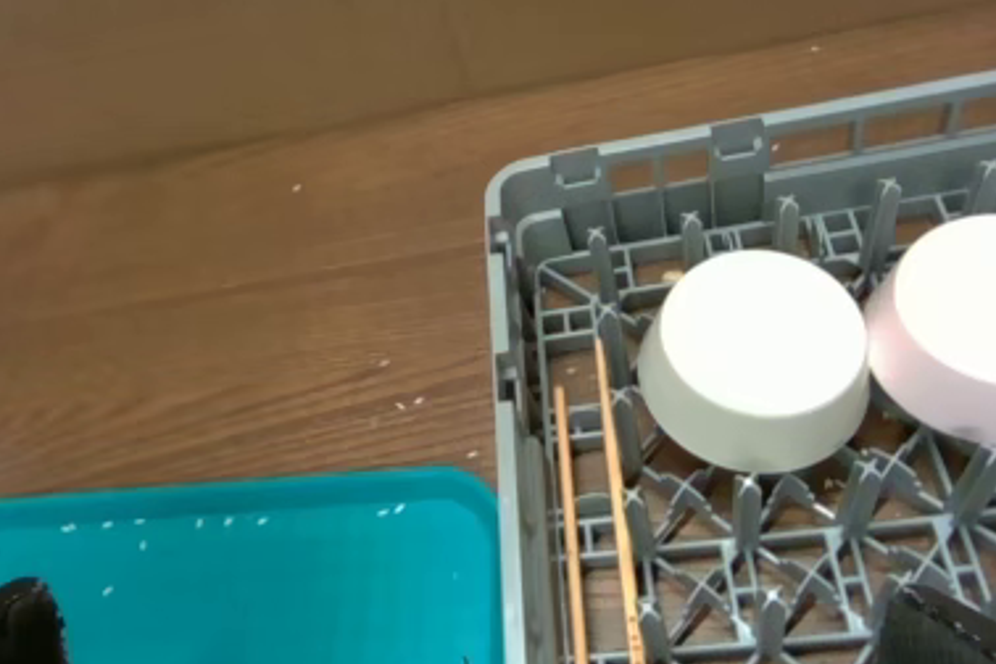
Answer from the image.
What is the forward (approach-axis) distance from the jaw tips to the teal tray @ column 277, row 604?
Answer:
31.5 cm.
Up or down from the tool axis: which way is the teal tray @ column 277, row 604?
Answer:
Down.
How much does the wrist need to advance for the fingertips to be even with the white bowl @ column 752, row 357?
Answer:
29.6 cm.
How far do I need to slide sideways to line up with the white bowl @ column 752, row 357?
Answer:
Right 13.5 cm.
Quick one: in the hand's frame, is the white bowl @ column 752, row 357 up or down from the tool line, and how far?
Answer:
Down 11.8 cm.
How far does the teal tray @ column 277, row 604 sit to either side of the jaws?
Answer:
Left 11.4 cm.
